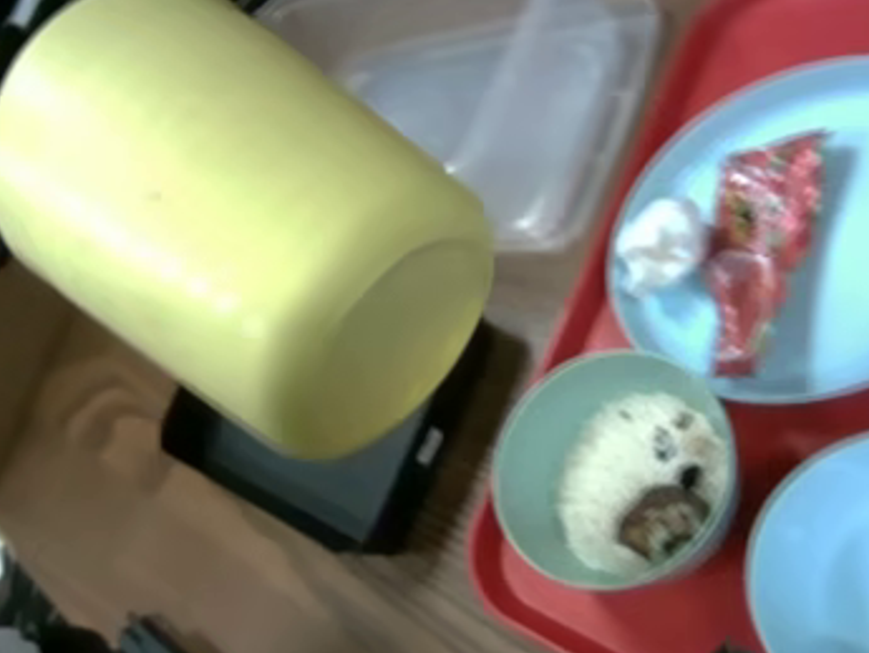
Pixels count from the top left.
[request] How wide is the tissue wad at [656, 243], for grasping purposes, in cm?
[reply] 5.2 cm.
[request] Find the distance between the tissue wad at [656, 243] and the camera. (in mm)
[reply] 422 mm.
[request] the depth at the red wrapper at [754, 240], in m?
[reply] 0.414 m.
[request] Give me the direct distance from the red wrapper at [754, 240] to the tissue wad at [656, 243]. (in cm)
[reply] 4.8 cm.
